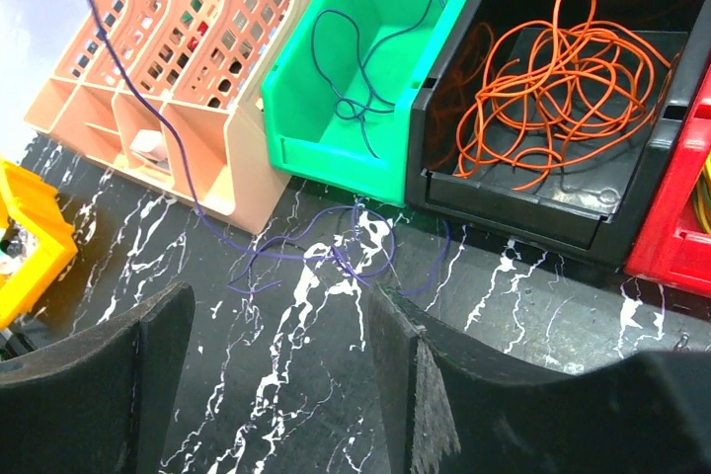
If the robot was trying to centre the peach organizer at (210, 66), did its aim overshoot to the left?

no

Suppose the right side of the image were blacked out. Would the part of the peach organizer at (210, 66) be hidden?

no

